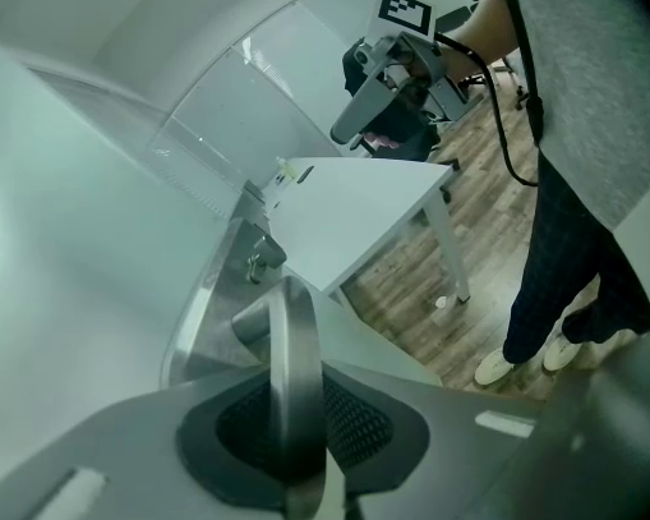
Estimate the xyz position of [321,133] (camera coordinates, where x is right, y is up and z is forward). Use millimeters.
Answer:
(-16, 1655, 2280)

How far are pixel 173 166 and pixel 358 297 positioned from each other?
133.9 cm

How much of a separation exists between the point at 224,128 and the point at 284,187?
1377 millimetres

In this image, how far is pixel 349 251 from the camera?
51.2 centimetres

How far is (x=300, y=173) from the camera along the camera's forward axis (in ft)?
4.57

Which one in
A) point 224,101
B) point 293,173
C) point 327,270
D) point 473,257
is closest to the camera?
point 327,270

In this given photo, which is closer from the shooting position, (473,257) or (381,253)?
(473,257)

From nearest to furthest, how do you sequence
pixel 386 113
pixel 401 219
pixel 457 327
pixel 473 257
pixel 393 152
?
pixel 386 113 → pixel 401 219 → pixel 457 327 → pixel 473 257 → pixel 393 152

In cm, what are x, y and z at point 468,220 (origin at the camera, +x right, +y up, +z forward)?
(89.5, 24.9, 107.5)

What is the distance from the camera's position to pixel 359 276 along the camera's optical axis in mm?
1444

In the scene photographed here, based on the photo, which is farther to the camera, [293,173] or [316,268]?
[293,173]

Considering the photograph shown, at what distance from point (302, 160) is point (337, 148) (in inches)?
41.36

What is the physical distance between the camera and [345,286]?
147.9 cm

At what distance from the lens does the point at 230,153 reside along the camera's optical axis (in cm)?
204.4

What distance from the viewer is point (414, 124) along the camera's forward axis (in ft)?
0.73

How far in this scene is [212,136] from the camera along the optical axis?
1.86 metres

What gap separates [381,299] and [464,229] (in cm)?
67.5

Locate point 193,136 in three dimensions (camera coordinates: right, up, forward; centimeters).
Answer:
(-145.5, 145.2, 168.4)

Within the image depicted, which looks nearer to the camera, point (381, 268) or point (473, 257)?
point (473, 257)

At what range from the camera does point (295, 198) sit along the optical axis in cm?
110.9

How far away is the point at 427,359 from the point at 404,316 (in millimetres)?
271

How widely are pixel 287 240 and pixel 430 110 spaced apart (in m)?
0.69

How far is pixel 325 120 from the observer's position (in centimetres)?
220.7
